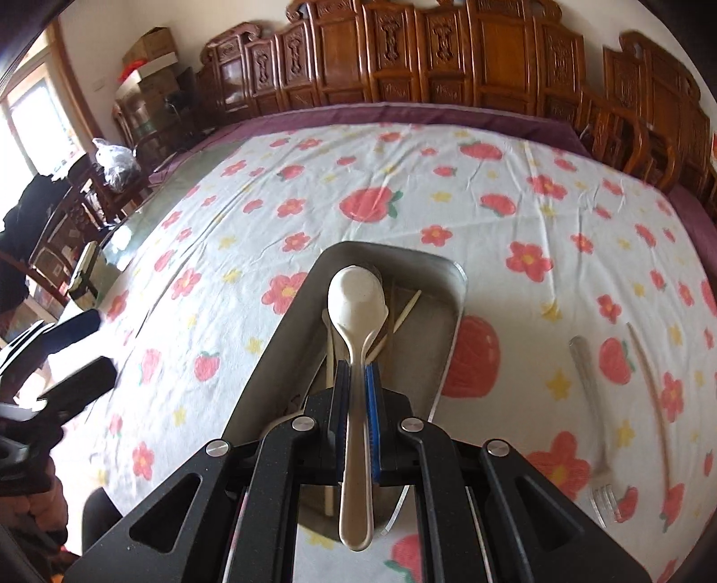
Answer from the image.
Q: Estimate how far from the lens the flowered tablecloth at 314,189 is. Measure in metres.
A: 0.390
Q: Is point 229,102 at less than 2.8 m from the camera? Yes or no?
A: yes
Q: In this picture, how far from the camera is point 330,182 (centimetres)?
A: 39.2
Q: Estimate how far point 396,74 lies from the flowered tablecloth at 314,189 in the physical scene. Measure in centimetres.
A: 93.1
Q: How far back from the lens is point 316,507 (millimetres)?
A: 157
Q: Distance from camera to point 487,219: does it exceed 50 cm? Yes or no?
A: no
